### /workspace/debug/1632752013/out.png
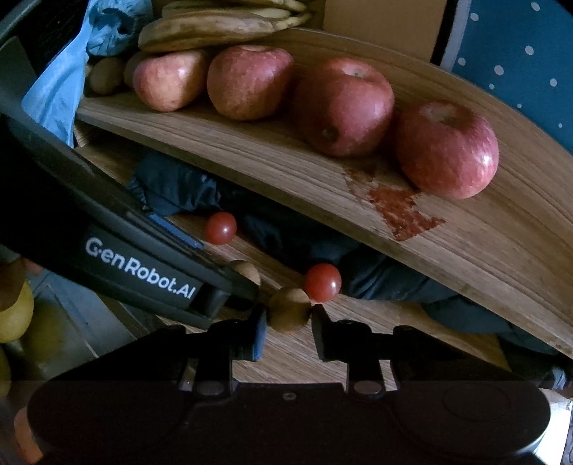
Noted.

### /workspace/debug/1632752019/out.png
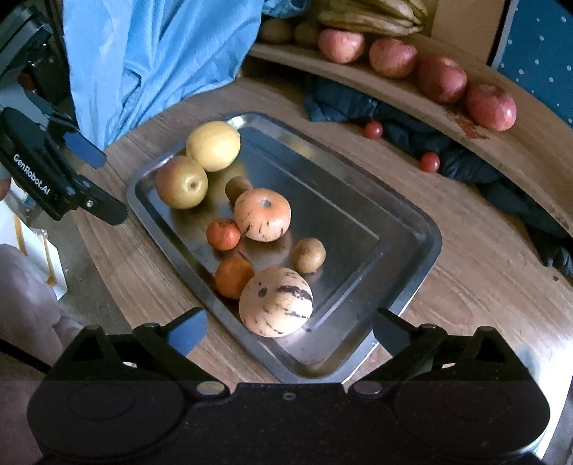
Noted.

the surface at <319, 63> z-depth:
315 millimeters
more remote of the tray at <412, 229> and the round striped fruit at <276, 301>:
The tray
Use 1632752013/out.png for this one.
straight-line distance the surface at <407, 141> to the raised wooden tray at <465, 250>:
70 millimeters
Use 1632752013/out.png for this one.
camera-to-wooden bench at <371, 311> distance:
178 millimeters
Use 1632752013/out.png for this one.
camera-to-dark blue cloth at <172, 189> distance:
194 millimeters
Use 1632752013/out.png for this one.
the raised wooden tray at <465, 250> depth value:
130 millimeters
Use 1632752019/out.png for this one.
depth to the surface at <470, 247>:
240 millimeters
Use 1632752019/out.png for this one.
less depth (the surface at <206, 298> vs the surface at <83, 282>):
The surface at <206, 298>
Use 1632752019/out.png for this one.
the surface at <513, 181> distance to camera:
217 millimeters
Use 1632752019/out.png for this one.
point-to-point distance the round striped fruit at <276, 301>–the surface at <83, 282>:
1361 millimeters
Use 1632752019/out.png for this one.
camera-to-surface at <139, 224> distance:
258 millimeters
